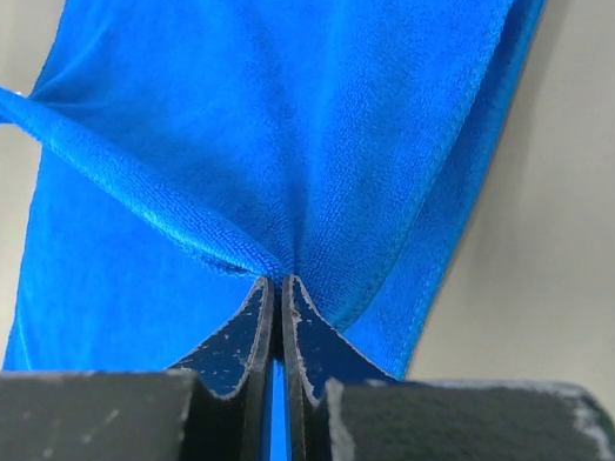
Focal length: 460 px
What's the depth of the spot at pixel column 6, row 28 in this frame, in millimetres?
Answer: 345 millimetres
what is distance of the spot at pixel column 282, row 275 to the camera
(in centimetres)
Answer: 14.1 centimetres
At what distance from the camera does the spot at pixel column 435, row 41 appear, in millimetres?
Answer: 184 millimetres
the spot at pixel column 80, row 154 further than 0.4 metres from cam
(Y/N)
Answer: N
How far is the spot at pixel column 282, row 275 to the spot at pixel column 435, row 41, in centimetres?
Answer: 11.5 centimetres
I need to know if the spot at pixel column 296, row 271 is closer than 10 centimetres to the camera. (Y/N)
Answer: N
